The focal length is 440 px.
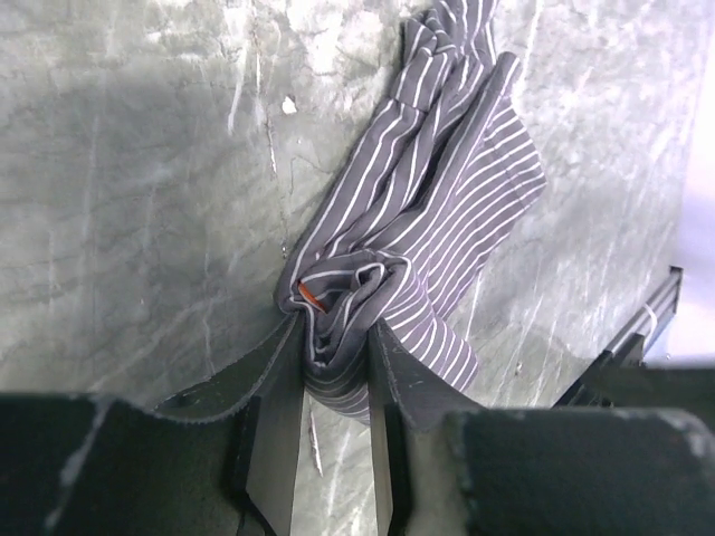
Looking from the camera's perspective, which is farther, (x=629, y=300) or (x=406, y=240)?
(x=629, y=300)

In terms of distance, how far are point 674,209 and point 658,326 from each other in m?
0.17

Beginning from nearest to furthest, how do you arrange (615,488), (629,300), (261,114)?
(615,488)
(261,114)
(629,300)

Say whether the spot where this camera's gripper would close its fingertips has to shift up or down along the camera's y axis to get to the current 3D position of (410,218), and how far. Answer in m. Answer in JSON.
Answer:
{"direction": "up", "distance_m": 0.038}

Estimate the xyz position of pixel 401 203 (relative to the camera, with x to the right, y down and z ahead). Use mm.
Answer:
(18, -26, 168)

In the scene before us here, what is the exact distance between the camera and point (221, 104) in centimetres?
12.5

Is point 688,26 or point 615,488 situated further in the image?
point 688,26

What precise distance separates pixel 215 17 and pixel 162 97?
2.8cm

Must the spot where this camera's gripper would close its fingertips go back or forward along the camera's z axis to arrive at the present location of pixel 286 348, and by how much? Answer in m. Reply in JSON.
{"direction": "back", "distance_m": 0.042}

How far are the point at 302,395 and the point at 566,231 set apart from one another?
25.4cm

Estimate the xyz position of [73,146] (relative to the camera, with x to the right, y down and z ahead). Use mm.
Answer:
(-67, -30, 103)

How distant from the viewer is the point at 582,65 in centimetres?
27.9

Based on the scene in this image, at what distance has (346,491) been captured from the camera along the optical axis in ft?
0.66

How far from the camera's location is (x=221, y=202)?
0.432 feet

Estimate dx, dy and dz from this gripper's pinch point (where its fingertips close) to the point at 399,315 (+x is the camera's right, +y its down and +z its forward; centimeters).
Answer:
(2.2, -0.1, 1.2)

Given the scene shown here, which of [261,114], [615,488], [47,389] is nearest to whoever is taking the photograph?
[615,488]

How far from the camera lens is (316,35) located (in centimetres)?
14.2

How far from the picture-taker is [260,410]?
75mm

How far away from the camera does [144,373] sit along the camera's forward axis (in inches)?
4.95

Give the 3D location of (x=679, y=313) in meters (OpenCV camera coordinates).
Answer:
(0.490, 0.064, 0.654)

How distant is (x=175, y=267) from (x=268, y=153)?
46 mm

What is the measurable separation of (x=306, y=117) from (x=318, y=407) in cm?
11.1

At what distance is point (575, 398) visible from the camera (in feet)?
1.33

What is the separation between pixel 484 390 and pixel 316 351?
0.17m

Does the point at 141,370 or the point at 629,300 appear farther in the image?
the point at 629,300

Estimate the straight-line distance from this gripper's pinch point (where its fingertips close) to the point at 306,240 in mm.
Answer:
31

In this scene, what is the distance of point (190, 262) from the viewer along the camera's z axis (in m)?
0.13
